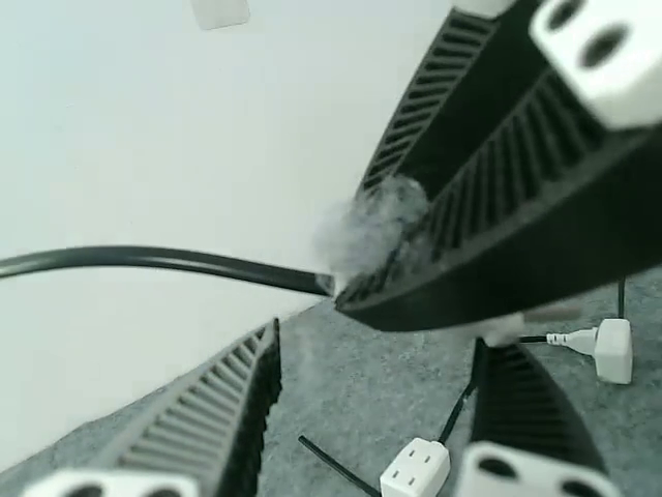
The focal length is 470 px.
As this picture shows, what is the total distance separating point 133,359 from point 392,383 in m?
0.28

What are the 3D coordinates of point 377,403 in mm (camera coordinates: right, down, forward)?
(43, 137, 413)

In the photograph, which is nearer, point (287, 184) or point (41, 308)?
point (41, 308)

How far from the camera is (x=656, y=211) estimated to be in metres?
0.05

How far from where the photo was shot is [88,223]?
0.46 m

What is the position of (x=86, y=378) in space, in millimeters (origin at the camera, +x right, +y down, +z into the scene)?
(-253, 135, 489)

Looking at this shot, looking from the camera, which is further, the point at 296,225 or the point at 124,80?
the point at 296,225

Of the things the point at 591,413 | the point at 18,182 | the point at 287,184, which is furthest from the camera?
the point at 287,184

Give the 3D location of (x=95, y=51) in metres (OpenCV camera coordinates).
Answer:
(-0.217, -0.184, 0.436)

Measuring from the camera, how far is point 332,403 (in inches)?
16.95

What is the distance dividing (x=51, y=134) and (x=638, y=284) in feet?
1.87

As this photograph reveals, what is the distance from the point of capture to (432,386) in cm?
41.0

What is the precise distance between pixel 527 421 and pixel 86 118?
47.1 cm

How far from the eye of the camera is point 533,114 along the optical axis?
0.07 metres

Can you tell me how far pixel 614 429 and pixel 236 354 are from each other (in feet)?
1.05

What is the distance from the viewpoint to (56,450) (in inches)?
19.19

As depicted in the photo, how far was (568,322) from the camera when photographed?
429mm

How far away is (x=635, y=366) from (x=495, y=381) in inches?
13.18

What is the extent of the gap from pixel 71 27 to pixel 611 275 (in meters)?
0.50

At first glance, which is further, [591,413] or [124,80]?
[124,80]

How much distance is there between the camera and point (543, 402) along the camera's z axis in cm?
9.3

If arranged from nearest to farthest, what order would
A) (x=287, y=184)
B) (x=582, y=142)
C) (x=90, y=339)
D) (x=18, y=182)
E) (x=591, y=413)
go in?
(x=582, y=142)
(x=591, y=413)
(x=18, y=182)
(x=90, y=339)
(x=287, y=184)

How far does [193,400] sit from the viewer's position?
9.3 centimetres
